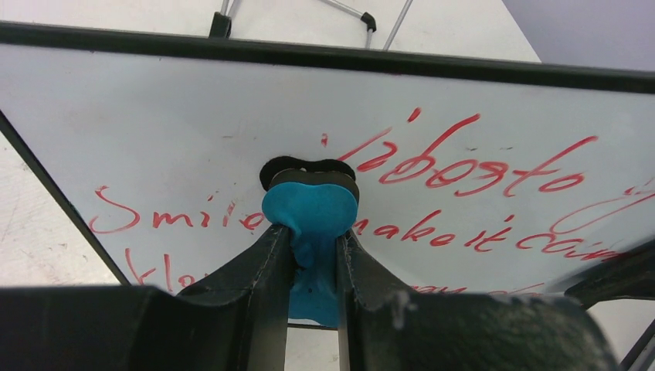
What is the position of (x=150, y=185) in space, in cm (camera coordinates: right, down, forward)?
(-7.0, -0.2, 13.3)

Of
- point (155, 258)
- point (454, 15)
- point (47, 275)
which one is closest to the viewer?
point (155, 258)

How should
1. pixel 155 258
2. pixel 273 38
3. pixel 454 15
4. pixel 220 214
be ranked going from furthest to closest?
1. pixel 454 15
2. pixel 273 38
3. pixel 155 258
4. pixel 220 214

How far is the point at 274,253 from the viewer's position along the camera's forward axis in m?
0.101

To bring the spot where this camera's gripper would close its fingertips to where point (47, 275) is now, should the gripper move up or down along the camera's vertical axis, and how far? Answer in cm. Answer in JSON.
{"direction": "down", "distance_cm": 4.4}

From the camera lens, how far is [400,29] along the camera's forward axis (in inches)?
16.50

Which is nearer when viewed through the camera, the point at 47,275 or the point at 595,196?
the point at 595,196

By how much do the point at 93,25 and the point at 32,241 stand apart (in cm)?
19.5

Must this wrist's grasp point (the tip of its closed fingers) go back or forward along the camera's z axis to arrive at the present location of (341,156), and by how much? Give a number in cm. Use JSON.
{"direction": "back", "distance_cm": 2.6}

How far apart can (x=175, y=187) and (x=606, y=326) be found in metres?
0.495

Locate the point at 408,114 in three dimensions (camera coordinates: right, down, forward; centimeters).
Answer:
(2.7, -2.4, 10.8)

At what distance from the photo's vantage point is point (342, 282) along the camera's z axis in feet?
0.268

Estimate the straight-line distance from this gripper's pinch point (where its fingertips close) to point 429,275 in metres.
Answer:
0.076

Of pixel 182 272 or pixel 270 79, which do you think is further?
pixel 182 272

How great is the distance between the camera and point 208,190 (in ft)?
0.448

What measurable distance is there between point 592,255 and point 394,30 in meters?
0.312

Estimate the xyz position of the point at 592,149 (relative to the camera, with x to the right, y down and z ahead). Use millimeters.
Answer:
(95, -14, 117)

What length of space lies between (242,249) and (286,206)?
51mm

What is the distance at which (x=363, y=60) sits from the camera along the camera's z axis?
96 mm

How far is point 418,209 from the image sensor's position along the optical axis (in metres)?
0.141

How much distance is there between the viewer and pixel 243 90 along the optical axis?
105mm

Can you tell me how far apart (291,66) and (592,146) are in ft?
0.354

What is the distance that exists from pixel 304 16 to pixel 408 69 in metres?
0.326

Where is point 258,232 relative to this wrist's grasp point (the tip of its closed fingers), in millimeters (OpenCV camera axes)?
(-26, 3, 4)

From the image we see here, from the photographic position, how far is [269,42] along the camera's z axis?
0.096 m

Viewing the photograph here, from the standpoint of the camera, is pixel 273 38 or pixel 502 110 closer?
pixel 502 110

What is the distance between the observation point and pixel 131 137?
11.6 centimetres
